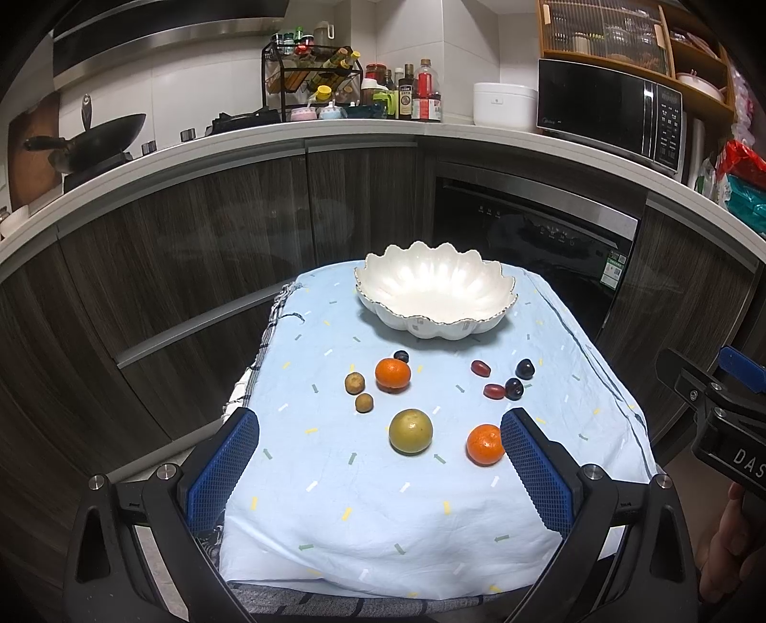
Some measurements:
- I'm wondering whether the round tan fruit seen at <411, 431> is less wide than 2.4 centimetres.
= No
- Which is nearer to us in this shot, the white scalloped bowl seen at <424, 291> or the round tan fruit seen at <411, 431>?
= round tan fruit
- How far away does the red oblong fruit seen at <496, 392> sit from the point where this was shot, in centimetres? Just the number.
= 35.7
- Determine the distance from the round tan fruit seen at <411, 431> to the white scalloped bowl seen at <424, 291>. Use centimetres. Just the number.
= 33.8
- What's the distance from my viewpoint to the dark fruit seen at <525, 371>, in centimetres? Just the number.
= 37.8
